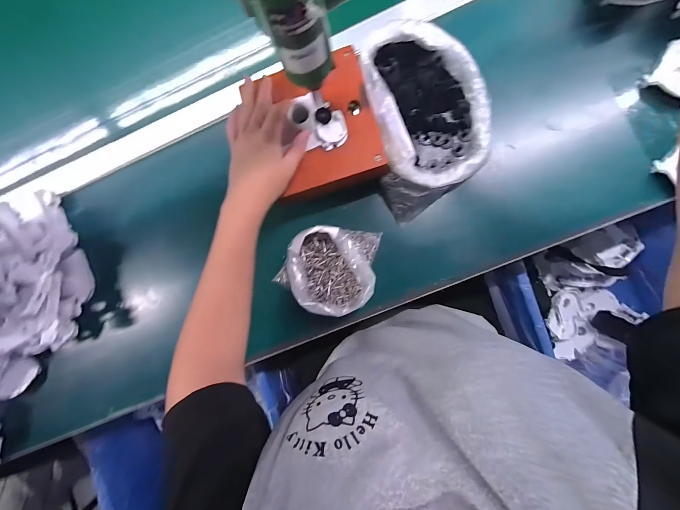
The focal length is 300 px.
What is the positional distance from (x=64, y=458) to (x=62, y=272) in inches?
27.03

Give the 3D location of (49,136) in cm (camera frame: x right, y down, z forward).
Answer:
(-120.1, -48.8, 123.2)

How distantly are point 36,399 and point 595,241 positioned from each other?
110.0 cm

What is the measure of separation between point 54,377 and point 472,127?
2.331 ft

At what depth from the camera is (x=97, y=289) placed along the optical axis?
45.4 cm

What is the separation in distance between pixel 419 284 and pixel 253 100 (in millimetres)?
310

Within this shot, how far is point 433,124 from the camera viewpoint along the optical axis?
0.410 metres

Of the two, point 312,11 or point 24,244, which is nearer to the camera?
point 312,11

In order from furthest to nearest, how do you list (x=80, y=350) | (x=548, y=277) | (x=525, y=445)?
1. (x=548, y=277)
2. (x=80, y=350)
3. (x=525, y=445)

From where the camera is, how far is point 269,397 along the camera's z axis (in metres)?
0.561

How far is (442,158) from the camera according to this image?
40.7 cm

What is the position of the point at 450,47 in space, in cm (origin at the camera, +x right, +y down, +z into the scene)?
(13.7, -25.9, 37.1)

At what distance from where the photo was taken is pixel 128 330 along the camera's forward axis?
457 millimetres

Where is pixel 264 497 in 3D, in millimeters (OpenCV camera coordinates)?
(-58, 186, 228)

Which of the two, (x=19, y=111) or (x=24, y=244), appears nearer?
(x=24, y=244)

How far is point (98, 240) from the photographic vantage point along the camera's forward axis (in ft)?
1.499

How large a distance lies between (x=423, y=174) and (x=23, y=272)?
1.784 ft

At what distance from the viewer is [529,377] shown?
0.791ft

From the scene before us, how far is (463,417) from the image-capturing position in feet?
0.790

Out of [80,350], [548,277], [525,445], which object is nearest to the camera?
[525,445]

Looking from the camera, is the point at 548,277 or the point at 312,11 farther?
the point at 548,277

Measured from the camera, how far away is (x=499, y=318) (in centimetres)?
58.1

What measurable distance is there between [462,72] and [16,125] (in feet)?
5.051
